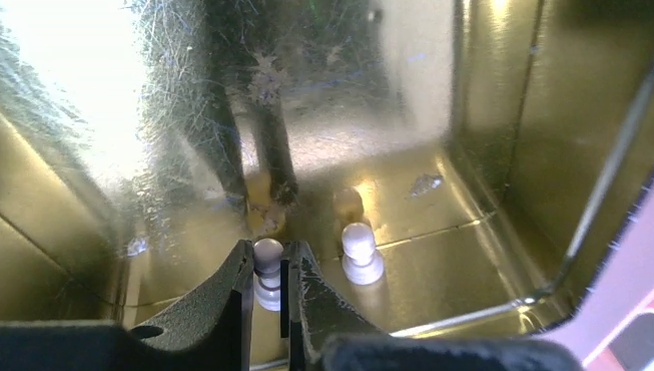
depth at the pale pawn near x=267, y=255 (millimetres): 134
the gold tin near x=489, y=82 z distance from camera (millimetres): 130
the surface at x=391, y=314 z distance from camera (millimetres): 159
the surface at x=416, y=77 depth value (millimetres): 124
depth order the surface at x=121, y=311 vs the surface at x=58, y=18 - farther: surface at x=121, y=311
